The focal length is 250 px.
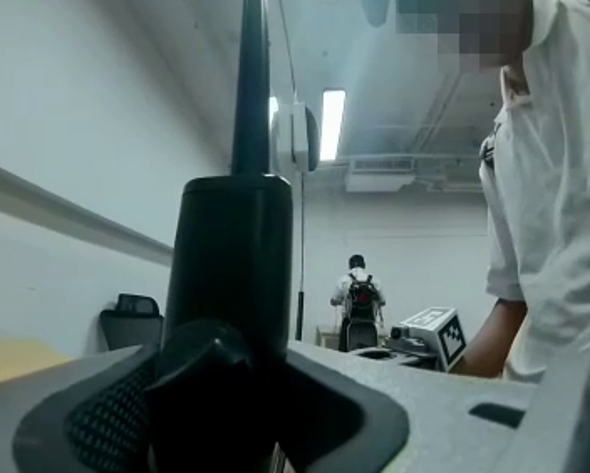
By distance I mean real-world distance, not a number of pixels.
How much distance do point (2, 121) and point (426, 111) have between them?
426.1cm

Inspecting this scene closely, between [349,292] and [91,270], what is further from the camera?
[349,292]

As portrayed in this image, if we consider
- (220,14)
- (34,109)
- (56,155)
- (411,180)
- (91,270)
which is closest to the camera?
(34,109)

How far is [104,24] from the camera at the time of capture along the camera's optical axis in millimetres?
1052

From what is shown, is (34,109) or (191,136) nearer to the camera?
(34,109)

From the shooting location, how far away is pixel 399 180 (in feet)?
13.52

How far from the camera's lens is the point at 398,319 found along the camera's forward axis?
13.645 feet

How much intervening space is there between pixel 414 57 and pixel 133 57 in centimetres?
277.3

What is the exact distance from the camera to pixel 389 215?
4590mm

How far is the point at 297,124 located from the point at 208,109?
2.81 m

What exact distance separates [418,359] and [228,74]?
2.94 meters

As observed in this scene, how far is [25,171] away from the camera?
2.350 feet

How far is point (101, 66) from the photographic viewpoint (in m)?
1.11

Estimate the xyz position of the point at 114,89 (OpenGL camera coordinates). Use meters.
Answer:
(-1.167, 1.035, -1.268)

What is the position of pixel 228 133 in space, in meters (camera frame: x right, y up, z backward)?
(-0.832, 1.399, -3.175)

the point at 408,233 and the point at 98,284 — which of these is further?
the point at 408,233

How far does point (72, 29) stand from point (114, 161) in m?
0.92

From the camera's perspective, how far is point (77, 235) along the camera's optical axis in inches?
44.80

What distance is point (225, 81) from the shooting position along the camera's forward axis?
231.7cm

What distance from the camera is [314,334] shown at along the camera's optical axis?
13.398ft

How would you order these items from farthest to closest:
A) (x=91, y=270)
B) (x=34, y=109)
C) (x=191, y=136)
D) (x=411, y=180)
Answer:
1. (x=411, y=180)
2. (x=191, y=136)
3. (x=91, y=270)
4. (x=34, y=109)

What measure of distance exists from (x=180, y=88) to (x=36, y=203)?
1986 mm

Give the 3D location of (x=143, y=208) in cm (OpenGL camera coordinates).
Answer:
(-116.4, 21.3, -171.8)
